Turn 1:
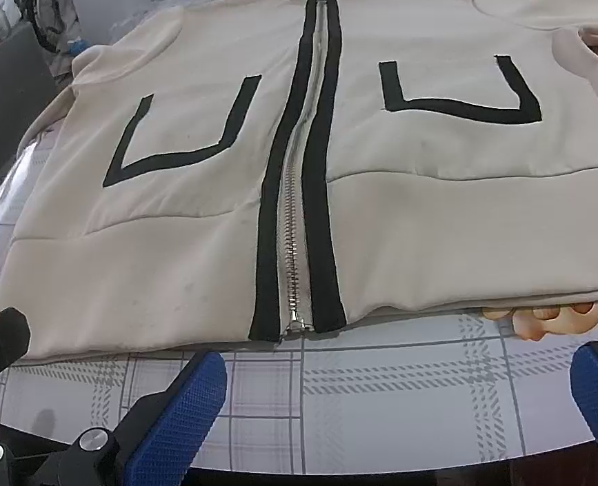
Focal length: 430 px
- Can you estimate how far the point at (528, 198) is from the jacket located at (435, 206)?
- Around 0.057 m.
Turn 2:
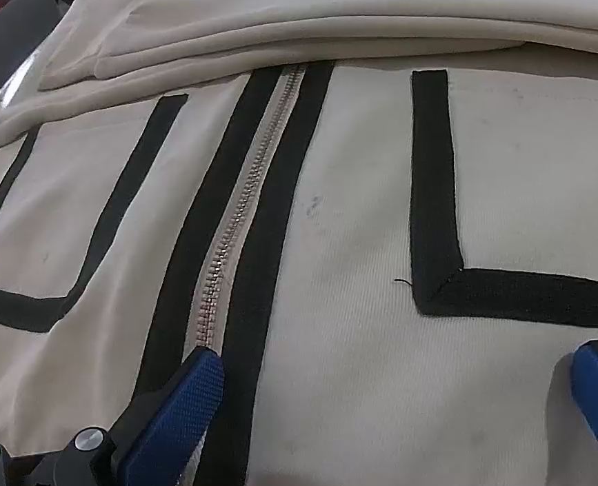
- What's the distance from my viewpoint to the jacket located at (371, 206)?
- Close to 0.137 m.
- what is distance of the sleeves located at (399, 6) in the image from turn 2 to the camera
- 0.167 m or so.
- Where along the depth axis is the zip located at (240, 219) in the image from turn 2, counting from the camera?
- 0.147 m, roughly.
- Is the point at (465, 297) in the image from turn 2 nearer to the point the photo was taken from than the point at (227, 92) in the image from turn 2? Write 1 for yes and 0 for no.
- 1
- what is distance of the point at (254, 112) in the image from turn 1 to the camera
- Looks like 0.316 m.
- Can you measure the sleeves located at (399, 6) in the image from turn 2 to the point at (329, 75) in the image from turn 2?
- ~0.046 m
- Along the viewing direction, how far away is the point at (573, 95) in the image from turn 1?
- Approximately 0.265 m.
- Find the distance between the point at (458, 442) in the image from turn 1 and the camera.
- Its depth is about 0.162 m.
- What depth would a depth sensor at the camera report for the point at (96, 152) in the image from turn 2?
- Around 0.192 m.
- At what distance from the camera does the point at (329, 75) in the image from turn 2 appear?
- About 0.183 m.
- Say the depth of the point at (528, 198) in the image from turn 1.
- Around 0.223 m.
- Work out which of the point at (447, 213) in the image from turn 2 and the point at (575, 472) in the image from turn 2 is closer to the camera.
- The point at (575, 472) in the image from turn 2, I think.
